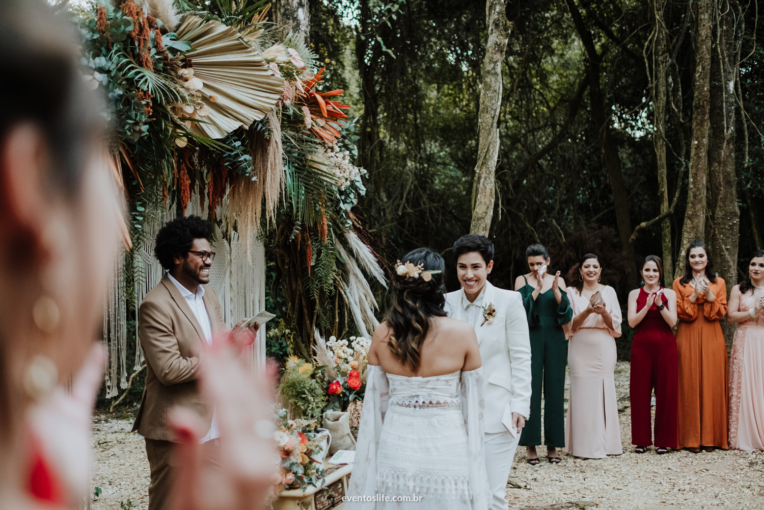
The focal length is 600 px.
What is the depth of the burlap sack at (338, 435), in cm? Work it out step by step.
Edges: (327, 411), (336, 452)
Actual size: about 29.0 cm
Size in pixels = sqrt((336 - 327)^2 + (452 - 411)^2) = 42 px
Distance = focal length * actual size / size in pixels = 600 * 29.0 / 42 = 414.3 cm
